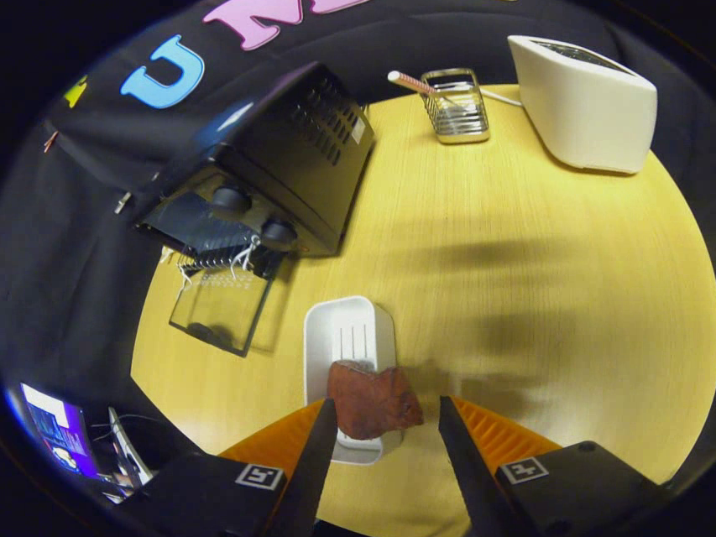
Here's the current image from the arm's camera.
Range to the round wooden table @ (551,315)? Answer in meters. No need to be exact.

0.19 m from the camera.

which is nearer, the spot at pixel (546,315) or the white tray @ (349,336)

The spot at pixel (546,315) is the nearer one.

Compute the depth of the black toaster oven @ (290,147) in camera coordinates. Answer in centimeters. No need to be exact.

Approximately 24 cm.

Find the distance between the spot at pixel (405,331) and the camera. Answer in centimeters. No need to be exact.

That's 25 cm.

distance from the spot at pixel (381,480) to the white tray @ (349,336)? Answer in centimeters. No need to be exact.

Close to 17 cm.

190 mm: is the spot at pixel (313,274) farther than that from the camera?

yes

